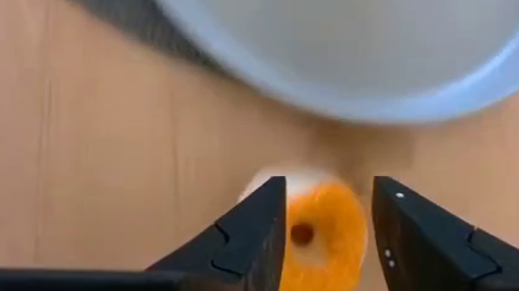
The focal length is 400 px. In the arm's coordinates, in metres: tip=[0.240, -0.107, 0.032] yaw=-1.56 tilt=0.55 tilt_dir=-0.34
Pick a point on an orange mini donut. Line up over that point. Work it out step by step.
Orange mini donut: pixel (320, 245)
Spot straight below the gripper: (302, 195)
Error right in the picture ≈ 0.007 m
Error up in the picture ≈ -0.016 m
Picture right, in the arm's axes = (cos(yaw), sin(yaw)) = (cos(-1.56), sin(-1.56)) = (0.011, -1.000)
Picture up, in the arm's axes = (-sin(yaw), cos(yaw)) = (1.000, 0.011)
Move = error right · picture right + error up · picture up = 0.007 · (0.011, -1.000) + (-0.016) · (1.000, 0.011) = (-0.016, -0.007) m
New position = tip + move = (0.240, -0.107) + (-0.016, -0.007) = (0.224, -0.114) m
Length of the move = √((-0.016)² + (-0.007)²) = 0.017 m
Lined up before the move (within 0.02 m)? 0.017 < 0.02, so yes
